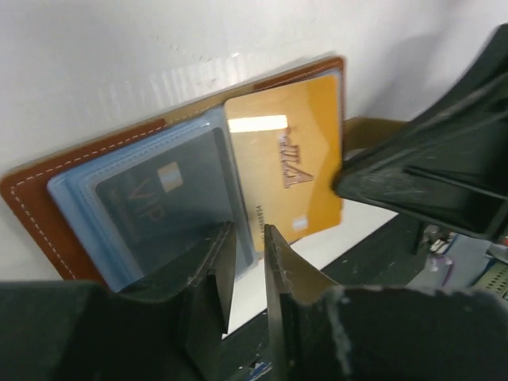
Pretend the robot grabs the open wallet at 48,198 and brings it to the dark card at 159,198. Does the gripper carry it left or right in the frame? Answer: right
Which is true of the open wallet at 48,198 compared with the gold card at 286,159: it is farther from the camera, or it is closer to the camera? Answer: closer
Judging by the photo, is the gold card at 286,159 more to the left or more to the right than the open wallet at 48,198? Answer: right
